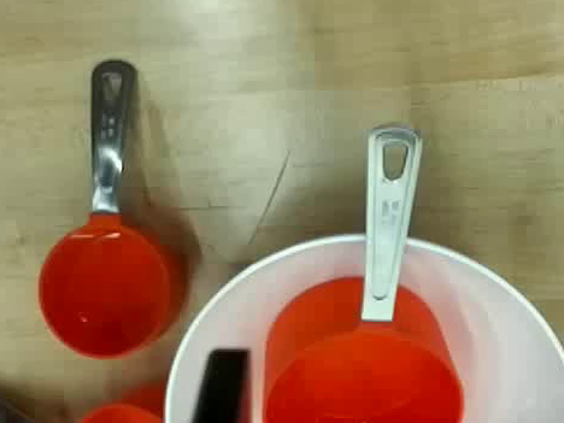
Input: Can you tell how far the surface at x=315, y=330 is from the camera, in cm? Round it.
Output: 37
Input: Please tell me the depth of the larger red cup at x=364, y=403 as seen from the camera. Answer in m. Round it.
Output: 0.43
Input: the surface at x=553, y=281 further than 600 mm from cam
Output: no
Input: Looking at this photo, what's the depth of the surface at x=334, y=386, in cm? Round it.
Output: 43
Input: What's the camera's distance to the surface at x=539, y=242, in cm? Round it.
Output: 41
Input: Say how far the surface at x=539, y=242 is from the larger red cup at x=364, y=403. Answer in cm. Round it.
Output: 11
